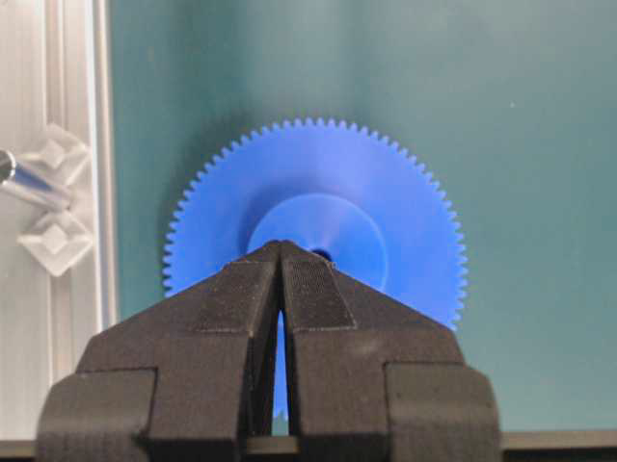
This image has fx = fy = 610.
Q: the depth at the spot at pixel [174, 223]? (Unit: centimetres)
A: 25.7
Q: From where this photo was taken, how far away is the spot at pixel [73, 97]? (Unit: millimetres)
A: 250
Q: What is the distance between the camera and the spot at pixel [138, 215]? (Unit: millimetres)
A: 270
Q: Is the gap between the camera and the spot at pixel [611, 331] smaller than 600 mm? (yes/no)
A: yes
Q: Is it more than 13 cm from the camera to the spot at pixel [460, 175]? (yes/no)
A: yes
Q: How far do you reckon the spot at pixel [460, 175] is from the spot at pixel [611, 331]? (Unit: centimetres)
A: 9.4
